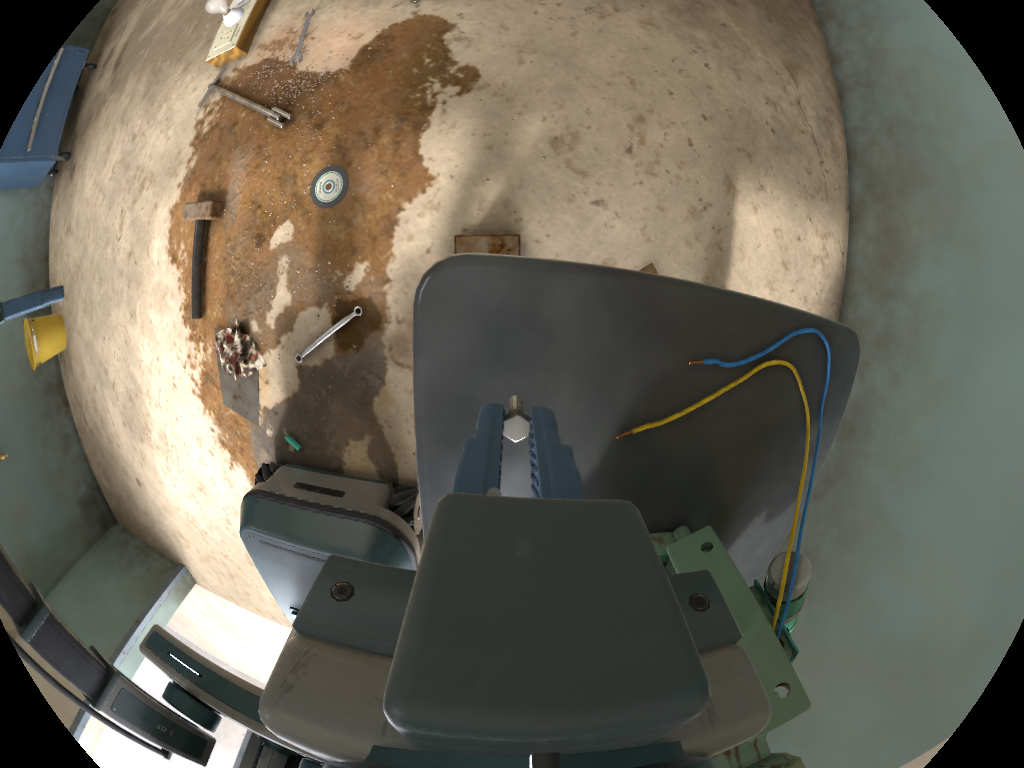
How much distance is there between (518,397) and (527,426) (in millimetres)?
32

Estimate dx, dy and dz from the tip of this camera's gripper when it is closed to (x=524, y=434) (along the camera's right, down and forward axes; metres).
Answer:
(0.004, 0.006, -0.007)

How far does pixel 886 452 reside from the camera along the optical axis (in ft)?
1.477

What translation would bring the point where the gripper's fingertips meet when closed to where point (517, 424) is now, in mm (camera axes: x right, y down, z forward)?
(0, 1, -9)

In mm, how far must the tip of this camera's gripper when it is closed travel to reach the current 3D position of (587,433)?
86

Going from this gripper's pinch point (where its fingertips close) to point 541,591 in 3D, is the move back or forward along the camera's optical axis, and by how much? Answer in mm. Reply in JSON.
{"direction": "back", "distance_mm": 135}

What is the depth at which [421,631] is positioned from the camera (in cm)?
2.6

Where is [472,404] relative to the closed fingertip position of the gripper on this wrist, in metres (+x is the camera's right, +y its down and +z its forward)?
(-0.029, -0.004, 0.059)

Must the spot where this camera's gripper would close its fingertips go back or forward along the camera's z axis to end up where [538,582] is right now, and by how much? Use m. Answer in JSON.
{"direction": "back", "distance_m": 0.134}

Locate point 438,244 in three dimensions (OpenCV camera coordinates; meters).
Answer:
(-0.143, -0.272, 0.613)

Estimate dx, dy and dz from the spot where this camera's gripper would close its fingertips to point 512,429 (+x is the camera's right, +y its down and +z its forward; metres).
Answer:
(-0.002, 0.004, -0.008)

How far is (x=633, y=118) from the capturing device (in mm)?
515

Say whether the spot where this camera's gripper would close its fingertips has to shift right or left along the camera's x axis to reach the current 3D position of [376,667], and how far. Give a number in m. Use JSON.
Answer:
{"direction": "left", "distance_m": 0.022}

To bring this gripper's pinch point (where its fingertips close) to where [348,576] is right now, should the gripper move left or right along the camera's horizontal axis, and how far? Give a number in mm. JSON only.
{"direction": "left", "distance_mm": 33}

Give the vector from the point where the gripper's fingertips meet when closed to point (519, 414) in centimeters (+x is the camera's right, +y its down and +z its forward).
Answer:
(0.1, -0.4, -0.9)

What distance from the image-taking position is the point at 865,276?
0.520m

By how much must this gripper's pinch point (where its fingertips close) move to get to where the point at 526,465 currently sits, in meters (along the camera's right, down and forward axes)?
(0.008, 0.042, 0.075)

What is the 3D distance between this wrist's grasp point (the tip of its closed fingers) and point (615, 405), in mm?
91
